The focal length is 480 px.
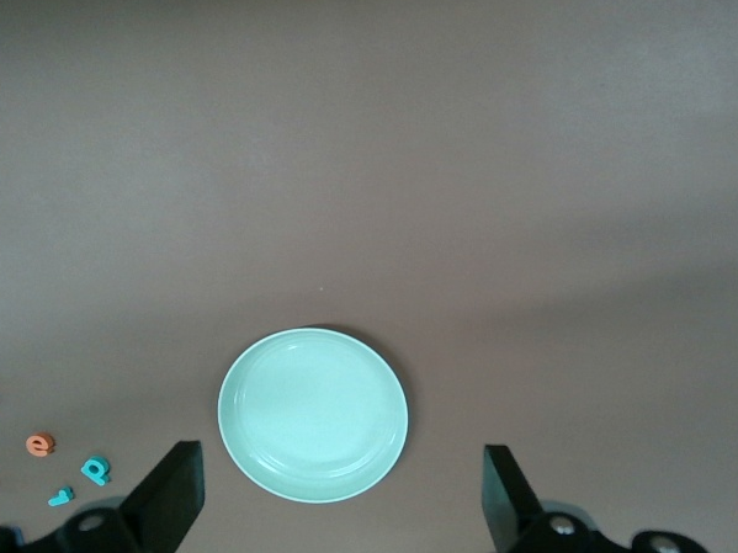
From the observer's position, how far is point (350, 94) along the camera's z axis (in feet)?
1.48

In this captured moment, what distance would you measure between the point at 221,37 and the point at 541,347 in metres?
0.44

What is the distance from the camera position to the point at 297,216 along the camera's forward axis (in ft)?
1.56

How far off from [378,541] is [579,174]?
1.500ft

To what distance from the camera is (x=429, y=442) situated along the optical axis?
20.31 inches

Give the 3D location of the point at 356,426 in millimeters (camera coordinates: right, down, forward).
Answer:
(-13, 162, 511)

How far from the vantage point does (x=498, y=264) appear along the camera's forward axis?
472mm

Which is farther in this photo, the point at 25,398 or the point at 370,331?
the point at 25,398

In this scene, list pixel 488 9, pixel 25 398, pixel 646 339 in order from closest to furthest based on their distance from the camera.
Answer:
pixel 488 9 < pixel 646 339 < pixel 25 398

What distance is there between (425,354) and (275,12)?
1.181 ft

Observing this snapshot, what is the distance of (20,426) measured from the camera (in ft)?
1.79

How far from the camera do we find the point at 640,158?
0.44 m

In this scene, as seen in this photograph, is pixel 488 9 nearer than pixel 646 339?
Yes

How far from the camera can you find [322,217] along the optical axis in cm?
47.5

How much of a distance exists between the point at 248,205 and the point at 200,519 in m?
0.37

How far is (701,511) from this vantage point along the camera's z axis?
0.51 m

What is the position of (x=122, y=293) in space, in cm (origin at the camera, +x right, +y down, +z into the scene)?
(-26.0, 1.8, 50.6)

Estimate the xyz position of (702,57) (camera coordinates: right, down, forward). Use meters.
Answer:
(0.303, -0.199, 0.424)

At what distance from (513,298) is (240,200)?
0.952 ft

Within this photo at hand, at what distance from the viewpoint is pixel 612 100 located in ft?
1.43

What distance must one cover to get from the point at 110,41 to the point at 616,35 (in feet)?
1.55

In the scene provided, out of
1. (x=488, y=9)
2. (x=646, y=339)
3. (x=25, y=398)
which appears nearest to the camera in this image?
(x=488, y=9)

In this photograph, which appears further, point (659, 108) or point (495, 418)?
point (495, 418)
